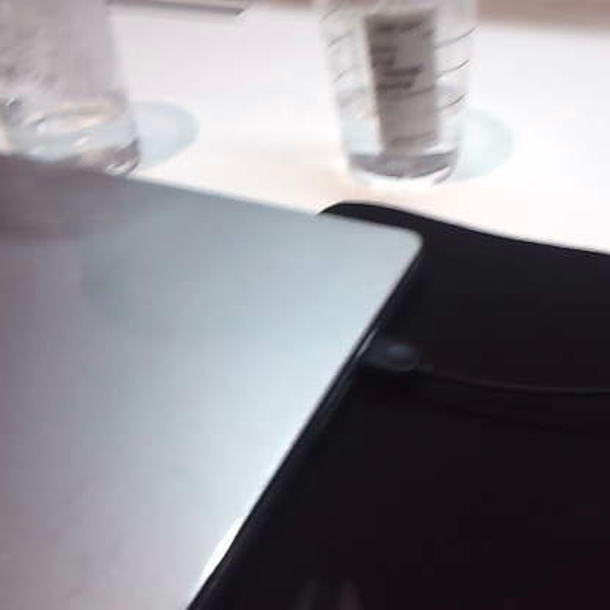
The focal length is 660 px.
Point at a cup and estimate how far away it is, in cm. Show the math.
Position in the image: (398, 52)
Edge pixels: (335, 92), (465, 92)
Apparent size = 465 - 335 = 130 px
Physical size ~ 6.5 cm
Distance = focal length * physical size / apparent size = 660 * 6.5 / 130 = 33.0 cm
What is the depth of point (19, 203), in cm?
31.0
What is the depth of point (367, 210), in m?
0.333
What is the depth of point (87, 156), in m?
0.358
